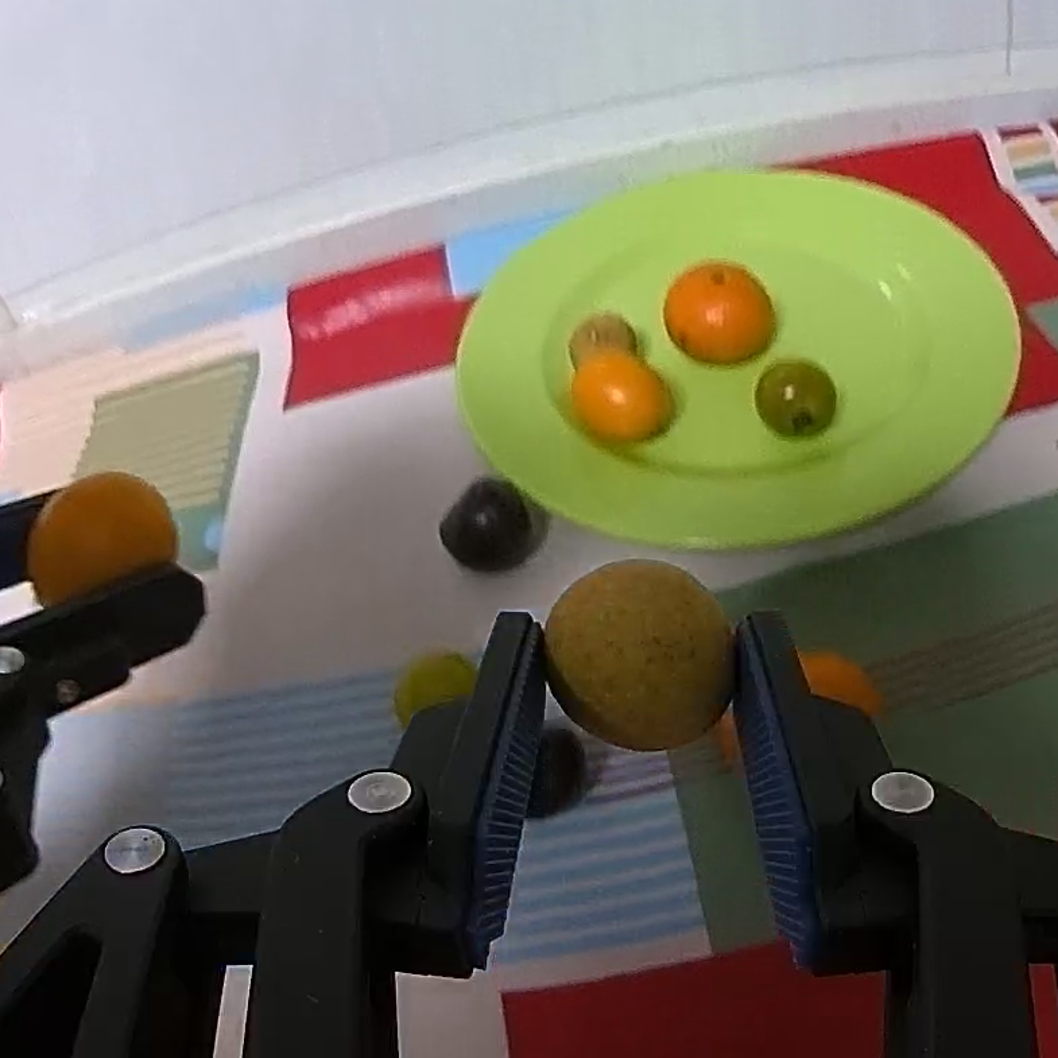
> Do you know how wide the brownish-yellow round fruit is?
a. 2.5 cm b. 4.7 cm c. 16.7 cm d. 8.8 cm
a. 2.5 cm
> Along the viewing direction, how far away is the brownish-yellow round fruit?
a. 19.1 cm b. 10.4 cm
b. 10.4 cm
